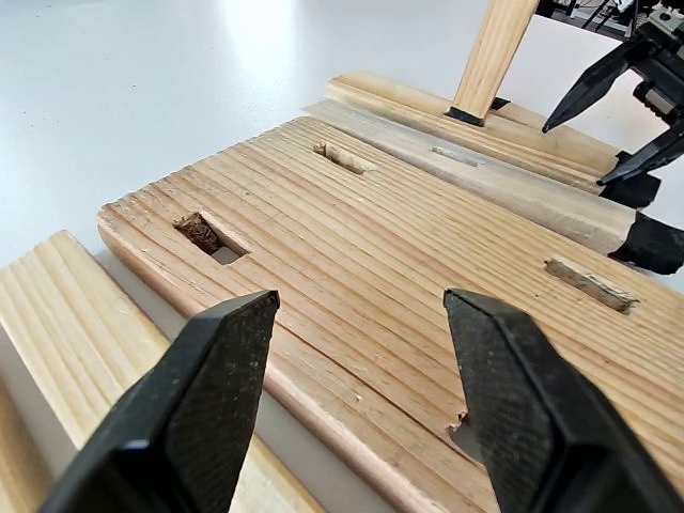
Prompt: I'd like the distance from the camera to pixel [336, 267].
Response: About 14.3 centimeters.

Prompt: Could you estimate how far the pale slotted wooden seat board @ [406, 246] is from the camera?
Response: About 15.7 centimeters.

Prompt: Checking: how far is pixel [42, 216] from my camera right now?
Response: About 16.6 centimeters.

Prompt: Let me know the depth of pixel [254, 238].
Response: About 15.0 centimeters.

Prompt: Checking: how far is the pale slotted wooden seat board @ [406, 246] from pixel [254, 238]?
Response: About 7.2 centimeters.

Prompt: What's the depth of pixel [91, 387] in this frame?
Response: About 10.9 centimeters.

